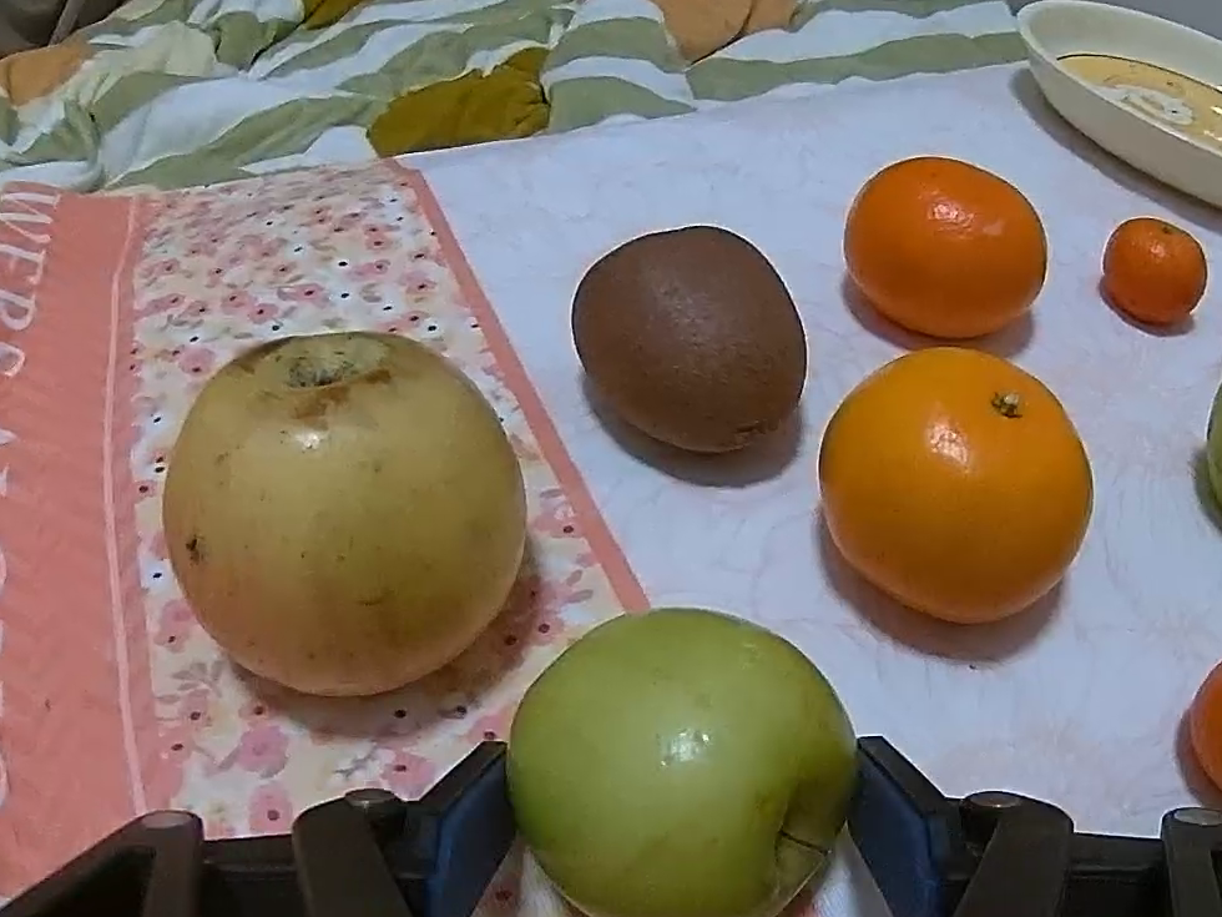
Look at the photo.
Accounting for perspective, the smaller of the yellow apple at <341, 512> and the small mandarin is the small mandarin.
For the green apple at <683, 766> to get to the yellow apple at <341, 512>, it must be dragged across the image to the left.
The answer for where the yellow apple at <341, 512> is vertically in the image relative to the kiwi is down.
Since the kiwi won't move, the small mandarin must go to the left in the image to meet it.
the depth move for the green apple at <683, 766> to reach the cream oval dish at <1171, 160>, relative to the camera, is farther
The kiwi, when compared with the cream oval dish at <1171, 160> in the photo, sits on the left.
The way the green apple at <683, 766> must go, vertically in the frame, to land at the yellow apple at <341, 512> is up.
toward the small mandarin, the camera-relative depth direction for the green apple at <683, 766>: farther
